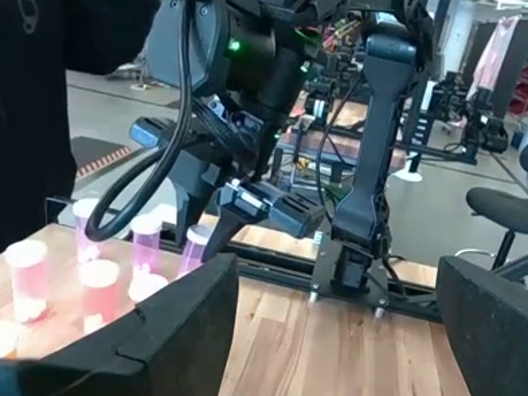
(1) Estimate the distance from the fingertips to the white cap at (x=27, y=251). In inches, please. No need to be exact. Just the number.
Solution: 12
